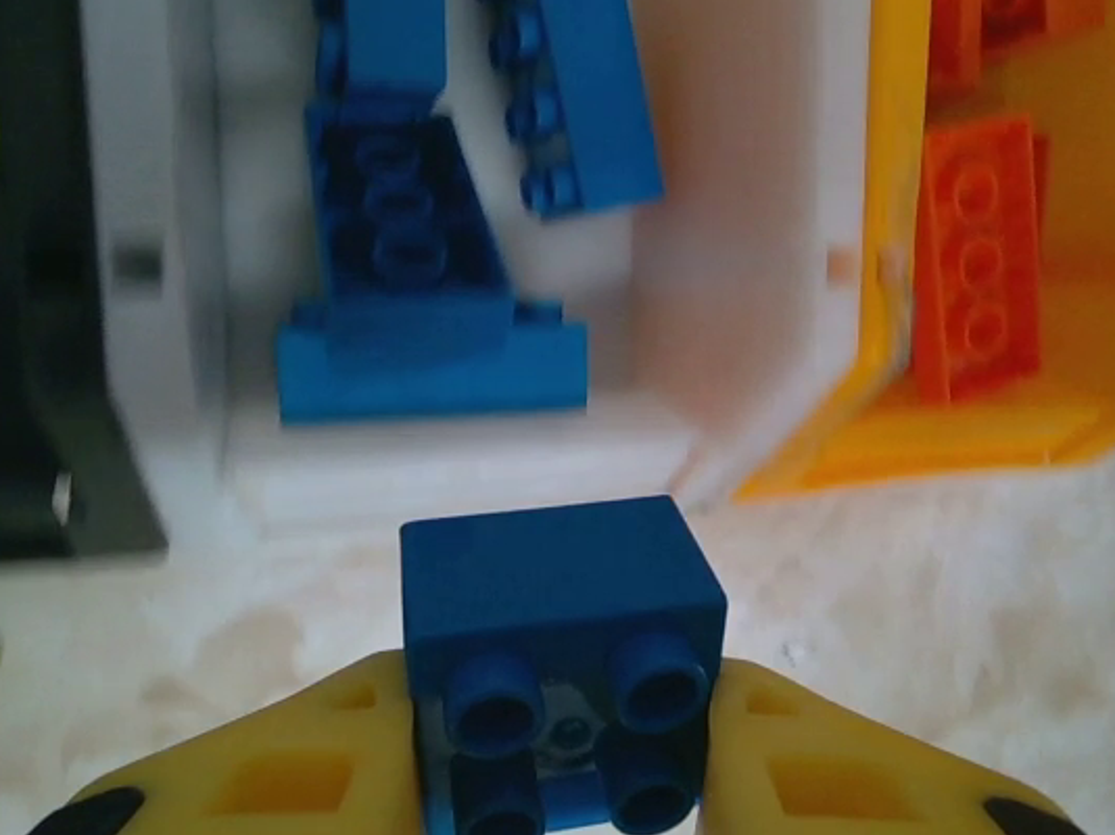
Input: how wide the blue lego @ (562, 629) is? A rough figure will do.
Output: approximately 3 centimeters
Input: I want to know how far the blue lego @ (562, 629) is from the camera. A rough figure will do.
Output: approximately 8 centimeters
